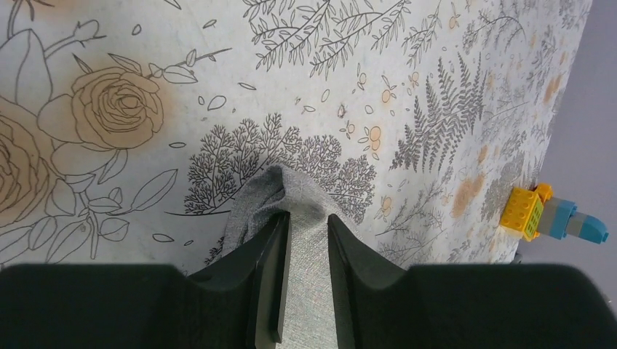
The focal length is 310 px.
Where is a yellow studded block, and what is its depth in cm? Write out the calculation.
Position in the image: (521, 216)
Edge pixels: (517, 230), (530, 191)
Size in the image = sqrt((530 - 517)**2 + (230 - 191)**2) = 41 px
Real size ~ 6.3 cm
Distance = focal length * real size / size in the image = 310 * 6.3 / 41 = 47.6 cm
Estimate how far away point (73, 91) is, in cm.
9.1
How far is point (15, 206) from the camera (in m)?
0.089
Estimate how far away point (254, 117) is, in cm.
13.5
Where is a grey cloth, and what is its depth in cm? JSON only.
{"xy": [281, 189], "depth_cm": 15.1}
